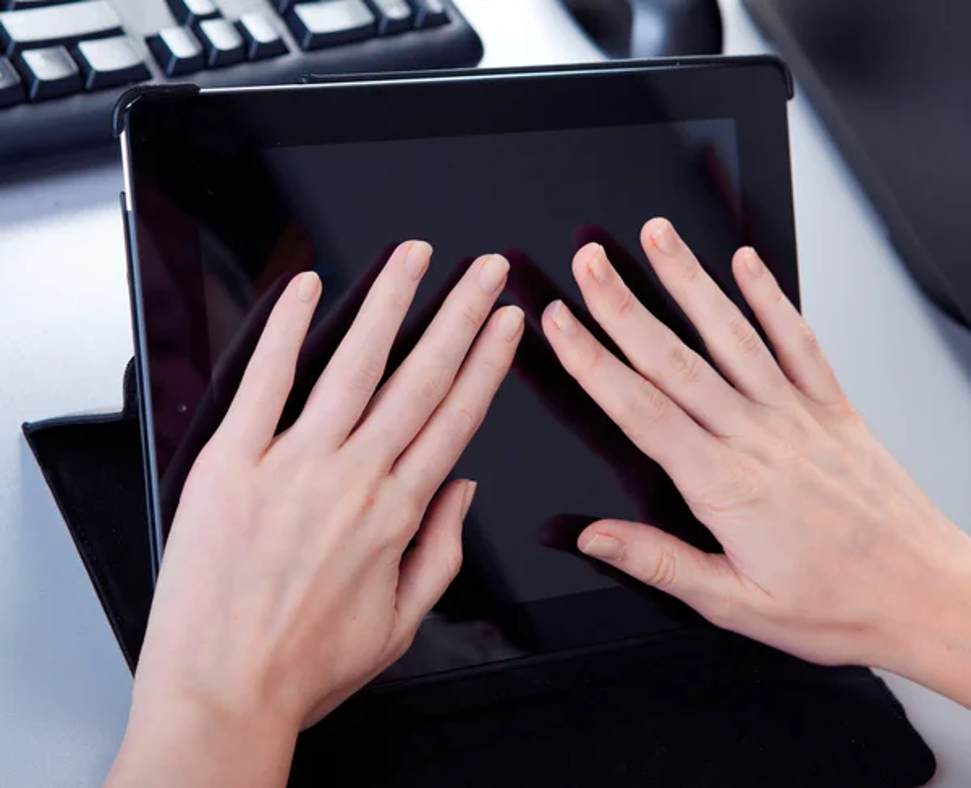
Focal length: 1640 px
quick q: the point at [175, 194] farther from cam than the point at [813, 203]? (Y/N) N
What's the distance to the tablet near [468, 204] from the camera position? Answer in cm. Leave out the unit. 55.5
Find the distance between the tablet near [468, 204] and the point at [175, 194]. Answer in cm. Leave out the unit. 9.8
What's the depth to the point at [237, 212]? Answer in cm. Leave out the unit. 53.2
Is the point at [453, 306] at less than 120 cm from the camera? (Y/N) Y
